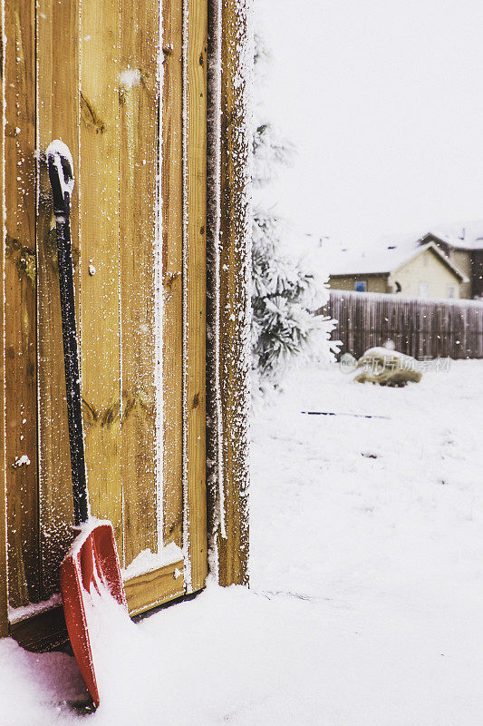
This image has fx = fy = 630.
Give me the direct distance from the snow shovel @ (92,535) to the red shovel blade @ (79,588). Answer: 14cm.
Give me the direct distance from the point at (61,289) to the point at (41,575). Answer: 65cm.
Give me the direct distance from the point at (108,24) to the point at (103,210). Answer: 45cm.
